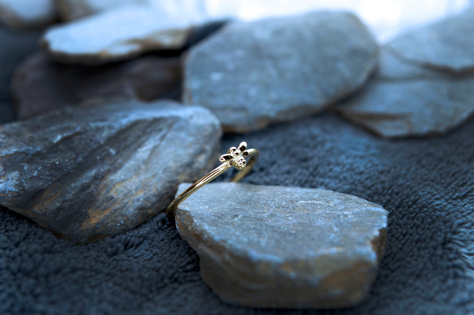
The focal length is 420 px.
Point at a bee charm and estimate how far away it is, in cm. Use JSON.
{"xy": [235, 156], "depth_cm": 7.9}
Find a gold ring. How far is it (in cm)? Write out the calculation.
Position in the image: (227, 164)
Edge pixels: (166, 209), (255, 148)
Span in pixels = √((255 − 166)² + (209 − 148)²) = 108 px
Actual span ≈ 2.0 cm
Distance from the camera = focal length × actual span / span in pixels = 420 × 2.0 / 108 = 7.8 cm
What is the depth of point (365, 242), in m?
0.062
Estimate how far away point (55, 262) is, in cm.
6.6
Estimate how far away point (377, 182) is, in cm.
8.6
